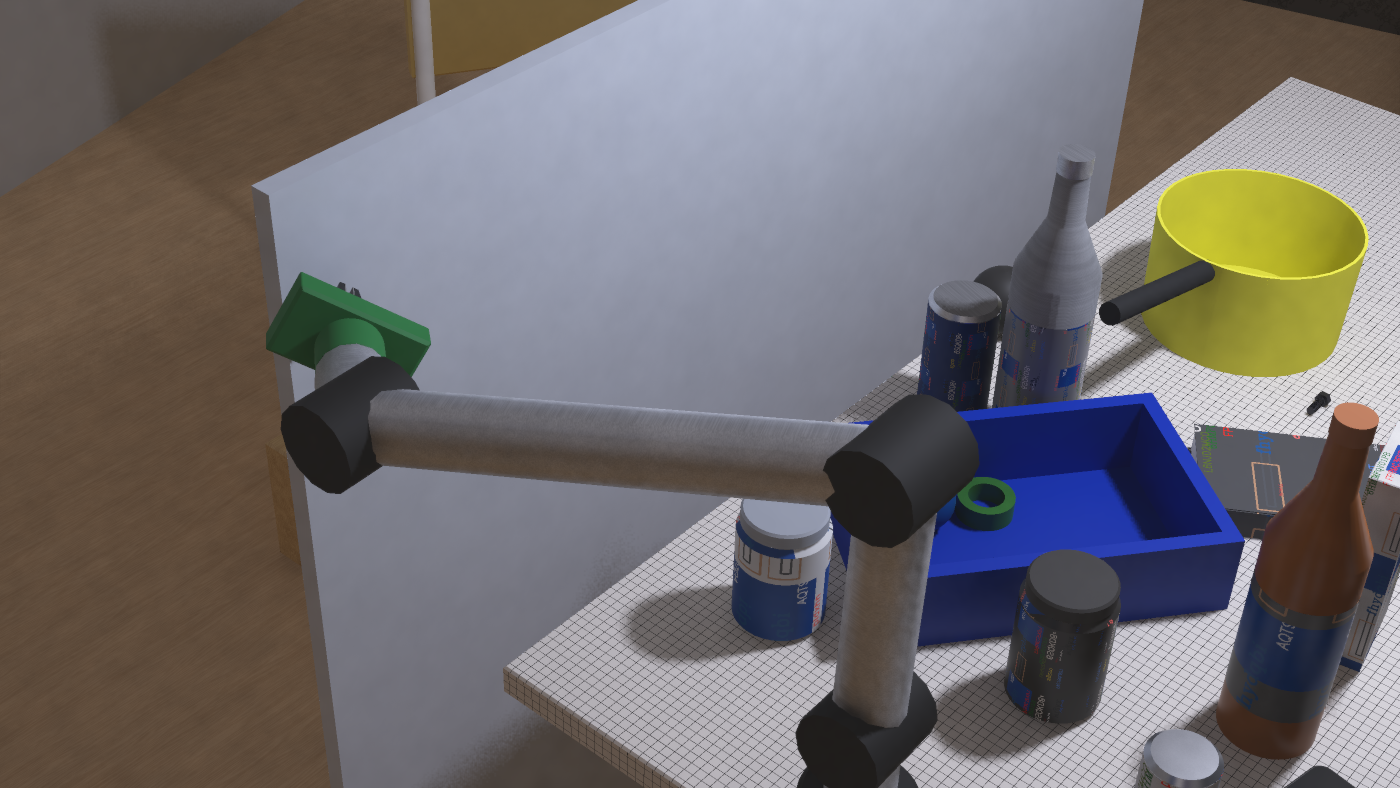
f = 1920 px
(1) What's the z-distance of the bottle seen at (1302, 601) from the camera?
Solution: 1.36 metres
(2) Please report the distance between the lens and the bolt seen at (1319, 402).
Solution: 1.81 metres
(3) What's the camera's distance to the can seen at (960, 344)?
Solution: 1.72 metres
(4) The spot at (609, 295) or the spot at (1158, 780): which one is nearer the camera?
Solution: The spot at (1158, 780)
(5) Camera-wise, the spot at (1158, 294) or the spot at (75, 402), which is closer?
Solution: The spot at (1158, 294)
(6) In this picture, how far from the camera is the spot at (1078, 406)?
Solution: 1.68 metres
